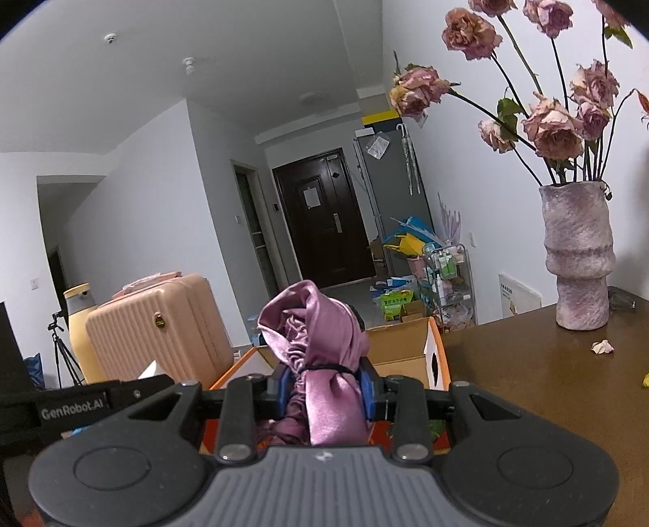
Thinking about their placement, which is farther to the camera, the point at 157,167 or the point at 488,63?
the point at 157,167

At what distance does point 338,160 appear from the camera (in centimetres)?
441.3

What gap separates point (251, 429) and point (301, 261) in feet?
16.085

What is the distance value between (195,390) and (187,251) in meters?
3.000

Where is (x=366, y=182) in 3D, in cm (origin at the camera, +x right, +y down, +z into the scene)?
(40.3, -108.6, 281.7)

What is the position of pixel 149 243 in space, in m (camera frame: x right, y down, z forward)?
(-1.858, -0.518, 2.785)

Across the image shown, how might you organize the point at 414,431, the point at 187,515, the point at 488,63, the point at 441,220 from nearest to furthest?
the point at 187,515, the point at 414,431, the point at 488,63, the point at 441,220

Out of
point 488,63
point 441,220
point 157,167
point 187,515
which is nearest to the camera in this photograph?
point 187,515

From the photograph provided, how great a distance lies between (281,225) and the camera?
4.595 m

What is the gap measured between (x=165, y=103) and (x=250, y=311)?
240.4 cm

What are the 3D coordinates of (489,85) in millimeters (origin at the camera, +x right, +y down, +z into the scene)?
(589, -744, 771)

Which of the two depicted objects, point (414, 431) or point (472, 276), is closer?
point (414, 431)

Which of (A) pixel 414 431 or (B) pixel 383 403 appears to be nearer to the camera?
(A) pixel 414 431

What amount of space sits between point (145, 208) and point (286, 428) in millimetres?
3340

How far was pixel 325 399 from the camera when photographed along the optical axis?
0.108 m

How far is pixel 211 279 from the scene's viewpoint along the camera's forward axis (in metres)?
2.789

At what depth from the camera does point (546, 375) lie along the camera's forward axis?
0.312 metres

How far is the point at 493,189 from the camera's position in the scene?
1.121 metres

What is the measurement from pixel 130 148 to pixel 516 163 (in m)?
3.519

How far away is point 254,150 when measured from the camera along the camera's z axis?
4.139 meters

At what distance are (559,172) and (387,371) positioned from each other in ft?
1.382

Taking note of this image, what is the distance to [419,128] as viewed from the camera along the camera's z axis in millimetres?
2056

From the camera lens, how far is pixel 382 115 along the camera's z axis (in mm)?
2686
